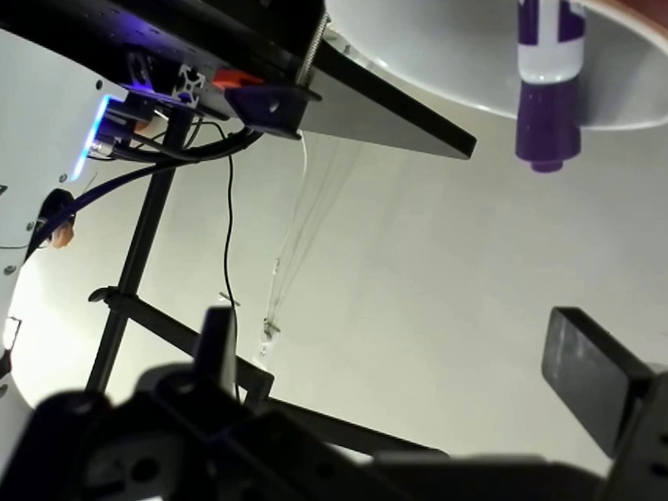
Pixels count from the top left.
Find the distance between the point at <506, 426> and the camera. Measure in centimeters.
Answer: Approx. 115.1cm
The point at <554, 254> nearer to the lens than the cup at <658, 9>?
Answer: No
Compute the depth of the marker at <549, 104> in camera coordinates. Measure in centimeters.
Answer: Approx. 18.2cm
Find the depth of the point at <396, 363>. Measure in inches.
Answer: Approx. 53.5in
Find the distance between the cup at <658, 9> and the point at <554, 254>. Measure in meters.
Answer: Approx. 1.109m
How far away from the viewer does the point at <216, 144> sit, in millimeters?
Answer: Approx. 664mm
